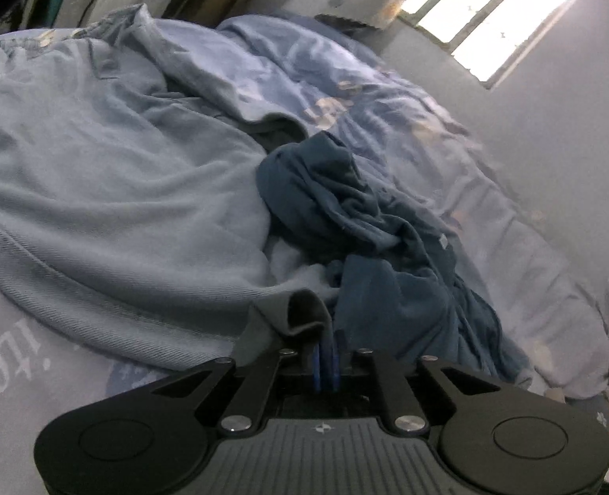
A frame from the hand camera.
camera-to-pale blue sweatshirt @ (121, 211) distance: 7.6 inches
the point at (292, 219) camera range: 10.1 inches
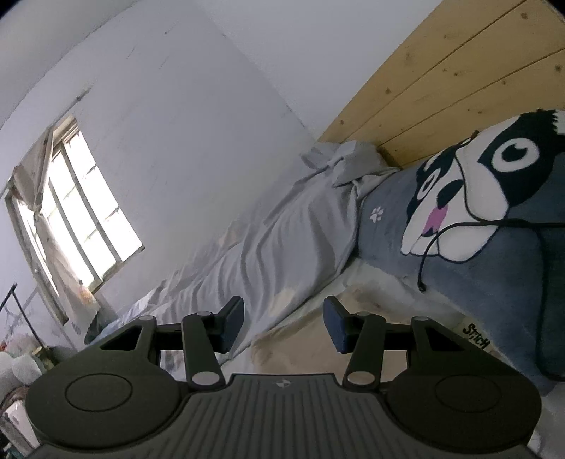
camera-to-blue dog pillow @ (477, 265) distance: 8.6 inches
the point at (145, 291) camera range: 53.5 inches
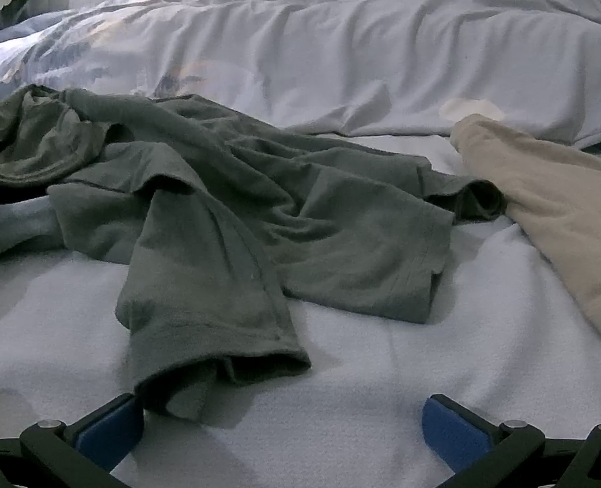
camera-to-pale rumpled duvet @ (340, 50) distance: 26.0 inches
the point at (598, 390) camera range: 5.7 inches
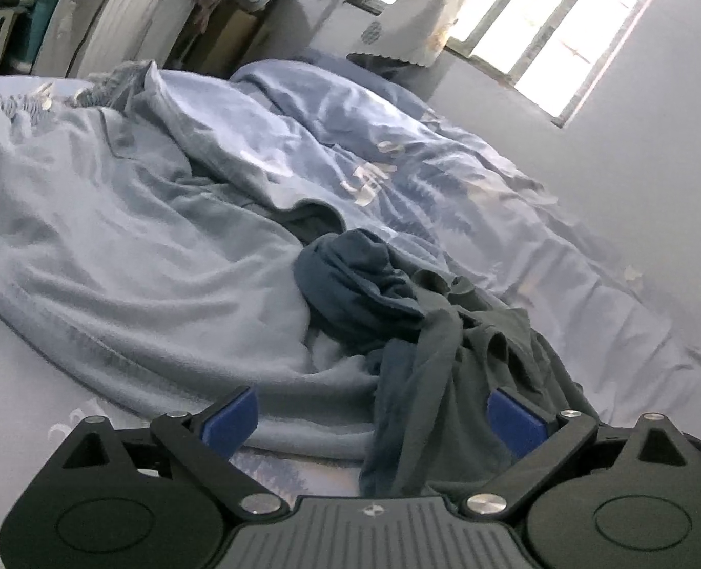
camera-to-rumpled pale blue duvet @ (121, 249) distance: 10.6 inches
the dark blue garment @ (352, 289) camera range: 12.0 inches
